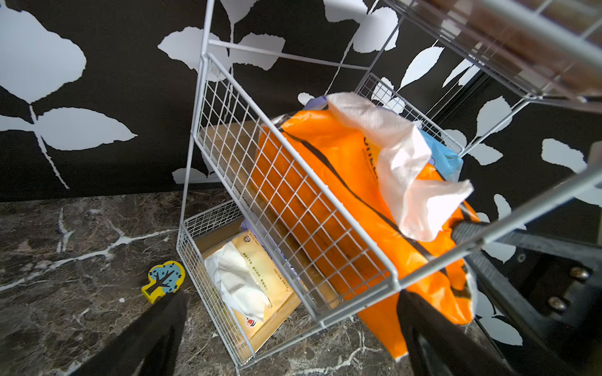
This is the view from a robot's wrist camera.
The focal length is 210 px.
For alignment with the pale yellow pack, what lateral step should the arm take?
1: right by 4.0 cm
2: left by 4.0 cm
2: left by 4.0 cm
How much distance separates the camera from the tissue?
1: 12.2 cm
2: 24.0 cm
1: 12.2 cm
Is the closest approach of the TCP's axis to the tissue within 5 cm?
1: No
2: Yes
1: No
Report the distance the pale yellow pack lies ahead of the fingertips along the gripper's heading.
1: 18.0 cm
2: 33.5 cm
1: 18.0 cm
